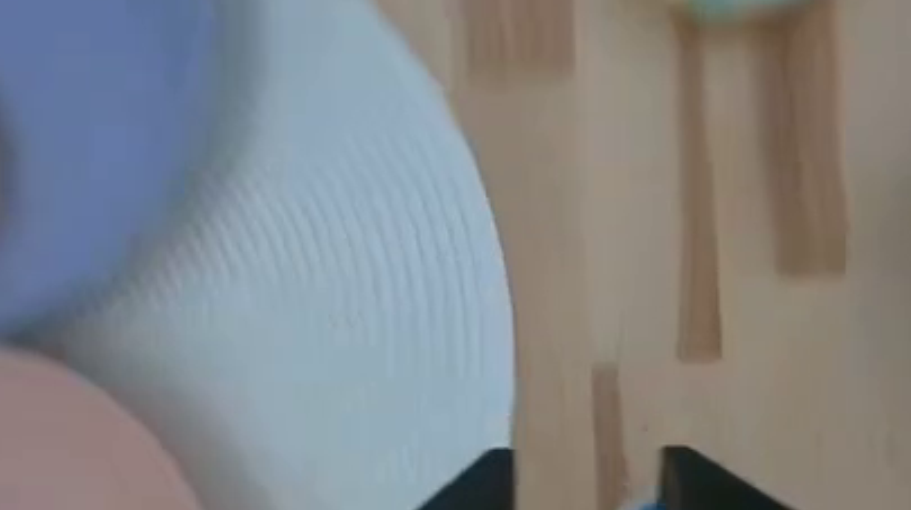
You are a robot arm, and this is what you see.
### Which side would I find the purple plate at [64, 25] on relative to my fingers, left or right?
Left

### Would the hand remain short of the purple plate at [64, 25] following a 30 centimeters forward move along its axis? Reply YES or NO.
NO

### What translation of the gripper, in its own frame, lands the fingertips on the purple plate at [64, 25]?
Left by 17.1 centimeters / up by 7.9 centimeters / forward by 17.7 centimeters

